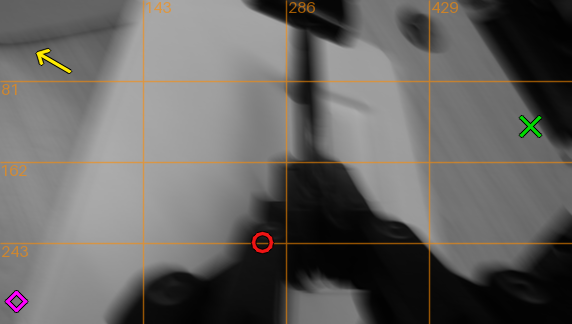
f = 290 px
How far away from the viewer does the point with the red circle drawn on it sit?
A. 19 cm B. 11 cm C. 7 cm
C. 7 cm
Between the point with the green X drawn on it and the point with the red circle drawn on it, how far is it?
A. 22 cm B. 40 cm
B. 40 cm
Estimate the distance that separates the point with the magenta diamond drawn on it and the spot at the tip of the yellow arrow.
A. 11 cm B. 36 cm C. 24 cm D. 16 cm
D. 16 cm
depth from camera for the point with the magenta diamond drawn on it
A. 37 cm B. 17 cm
B. 17 cm
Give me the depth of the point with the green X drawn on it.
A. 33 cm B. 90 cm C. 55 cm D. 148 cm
A. 33 cm
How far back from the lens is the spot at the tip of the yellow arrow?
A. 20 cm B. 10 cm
A. 20 cm
